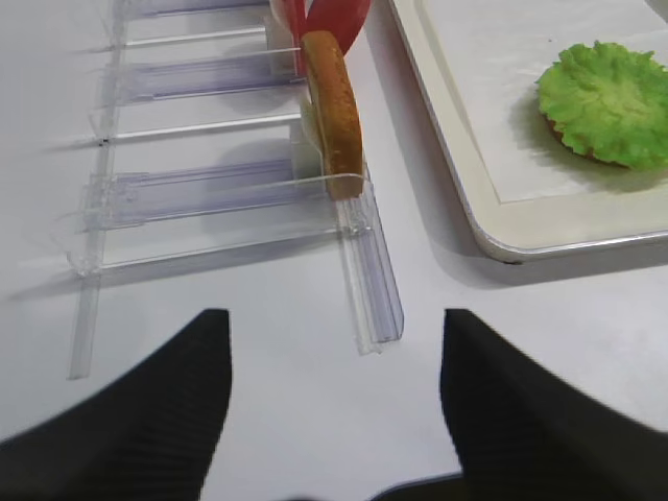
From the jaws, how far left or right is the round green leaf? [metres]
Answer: right: 0.190 metres
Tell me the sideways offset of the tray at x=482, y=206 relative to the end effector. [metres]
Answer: right: 0.094 metres
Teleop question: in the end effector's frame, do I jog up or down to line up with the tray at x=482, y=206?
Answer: down
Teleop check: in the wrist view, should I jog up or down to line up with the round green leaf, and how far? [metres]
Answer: up: 0.019 metres
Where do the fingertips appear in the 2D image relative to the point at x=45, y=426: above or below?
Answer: above
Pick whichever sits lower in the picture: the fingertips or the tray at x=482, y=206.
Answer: the fingertips
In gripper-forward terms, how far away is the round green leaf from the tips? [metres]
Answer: roughly 0.254 metres
